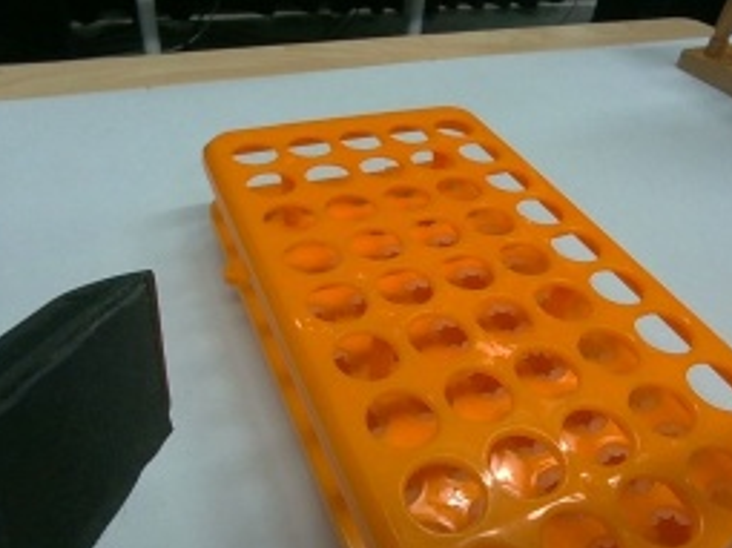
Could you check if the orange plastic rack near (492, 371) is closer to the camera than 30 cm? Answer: yes
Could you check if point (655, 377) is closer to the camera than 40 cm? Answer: yes
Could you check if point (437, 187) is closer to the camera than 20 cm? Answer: no
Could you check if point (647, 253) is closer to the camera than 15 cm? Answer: no
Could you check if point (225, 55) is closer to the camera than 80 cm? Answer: yes
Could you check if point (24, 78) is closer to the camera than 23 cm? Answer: no
